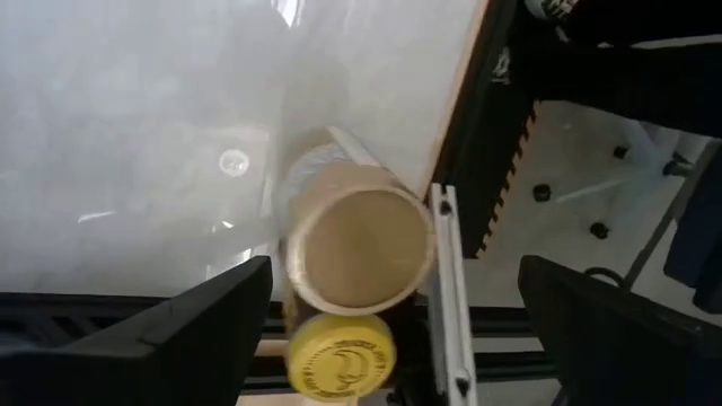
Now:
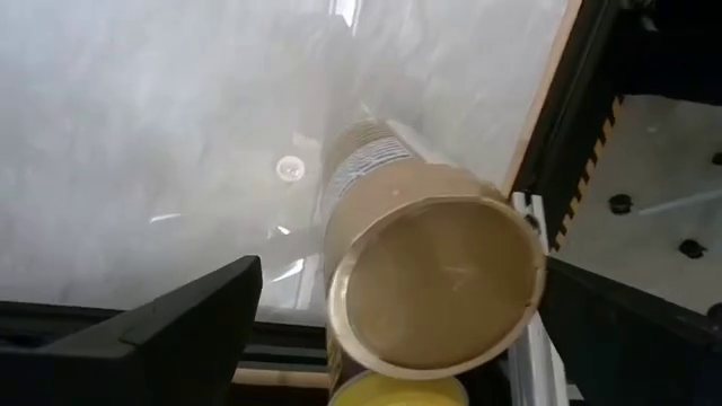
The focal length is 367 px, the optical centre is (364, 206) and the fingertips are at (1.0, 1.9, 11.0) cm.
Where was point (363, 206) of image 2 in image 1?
[312, 197]
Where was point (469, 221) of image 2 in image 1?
[381, 204]
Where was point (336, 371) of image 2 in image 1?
[293, 322]
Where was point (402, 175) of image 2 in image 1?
[339, 173]
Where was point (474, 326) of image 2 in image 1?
[390, 275]
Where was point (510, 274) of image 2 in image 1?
[411, 239]
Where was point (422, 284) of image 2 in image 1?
[354, 250]
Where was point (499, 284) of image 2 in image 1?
[405, 246]
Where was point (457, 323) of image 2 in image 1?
[378, 274]
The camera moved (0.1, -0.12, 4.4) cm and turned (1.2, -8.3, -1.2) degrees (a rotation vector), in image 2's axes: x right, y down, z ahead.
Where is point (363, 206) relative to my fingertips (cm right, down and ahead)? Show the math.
In image 1: (312, 197)
Lens distortion: small
Corrected for the turn = (312, 197) rotated by (-1.2, 8.3, 1.2) degrees = (366, 204)
Disparity in x = 366 - 363 = 3 px, too small to triangulate
Depth ≈ 9.4 cm
Right of the camera = (x - centre x) · depth / focal length = (363 - 364) · 9.4 / 367 = 0.0 cm
Down from the camera = (y - centre y) · depth / focal length = (206 - 206) · 9.4 / 367 = 0.0 cm
From the fingertips = (right, down, depth) - fingertips = (0.0, 0.0, 9.4) - (1.0, 1.9, 11.0) = (-1.0, -1.9, -1.6) cm
Between the fingers? no
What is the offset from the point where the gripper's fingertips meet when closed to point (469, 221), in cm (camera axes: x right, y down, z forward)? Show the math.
In image 1: (381, 204)
Lens distortion: small
Corrected for the turn = (381, 204) rotated by (-1.2, 8.3, 1.2) degrees = (435, 213)
Disparity in x = 435 - 469 = -34 px
Pixels from centre = 435 - 364 = 71 px
Depth = (focal length · move right - pixels from centre · move ahead) / disparity = (367 · 0.1 - 71 · 4.4) / (-34) = (36.7 - 312.4) / (-34) = -275.7 / (-34) = 8.1 cm
Right of the camera = (x - centre x) · depth / focal length = (469 - 364) · 8.1 / 367 = 2.3 cm
Down from the camera = (y - centre y) · depth / focal length = (221 - 206) · 8.1 / 367 = 0.3 cm
From the fingertips = (right, down, depth) - fingertips = (2.3, 0.3, 8.1) - (1.0, 1.9, 11.0) = (1.3, -1.6, -2.9) cm
Between the fingers? no
